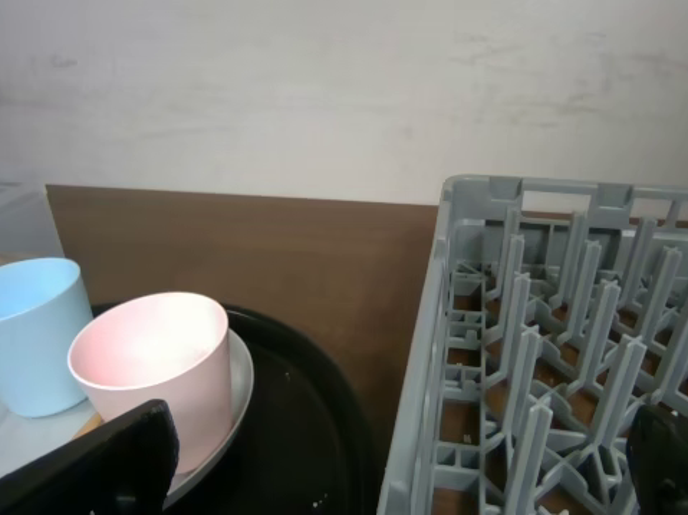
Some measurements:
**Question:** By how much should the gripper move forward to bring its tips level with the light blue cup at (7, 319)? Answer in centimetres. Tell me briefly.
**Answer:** Roughly 14.1 centimetres ahead of the tips.

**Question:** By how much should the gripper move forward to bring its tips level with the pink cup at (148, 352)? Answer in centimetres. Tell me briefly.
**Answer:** Roughly 15.4 centimetres ahead of the tips.

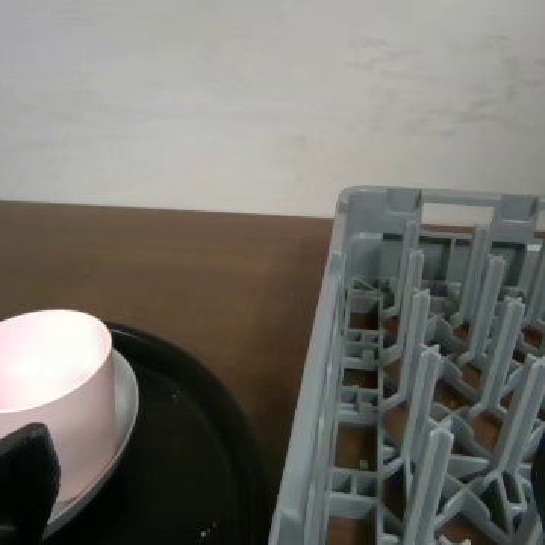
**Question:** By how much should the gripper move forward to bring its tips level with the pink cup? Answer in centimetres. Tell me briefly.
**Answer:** Roughly 15.4 centimetres ahead of the tips.

